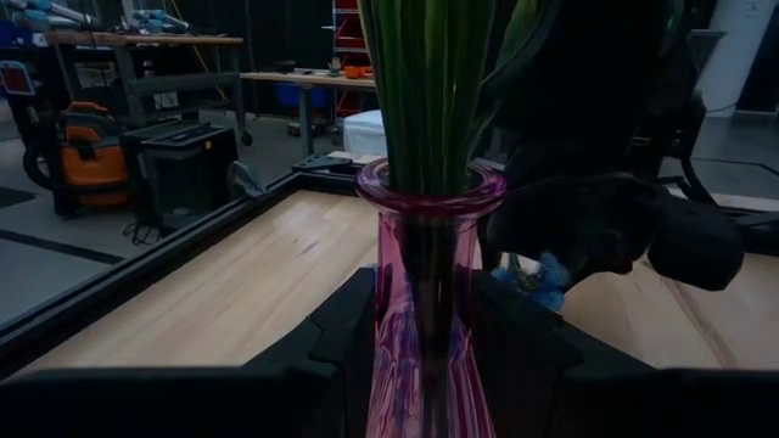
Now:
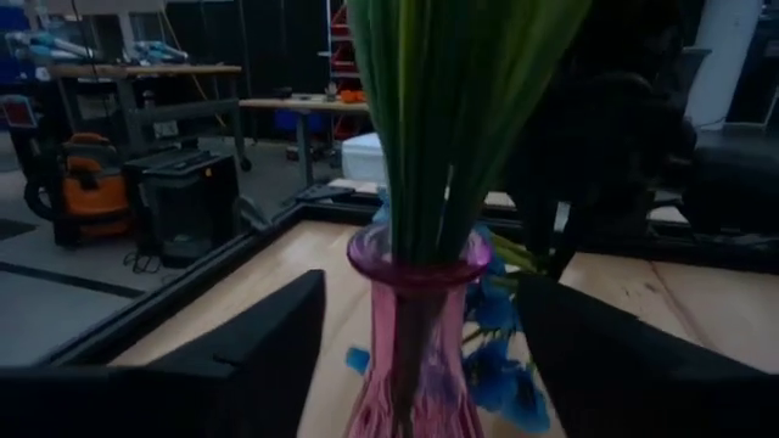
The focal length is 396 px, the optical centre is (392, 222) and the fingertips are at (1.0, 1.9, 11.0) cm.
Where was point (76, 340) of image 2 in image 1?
[62, 296]
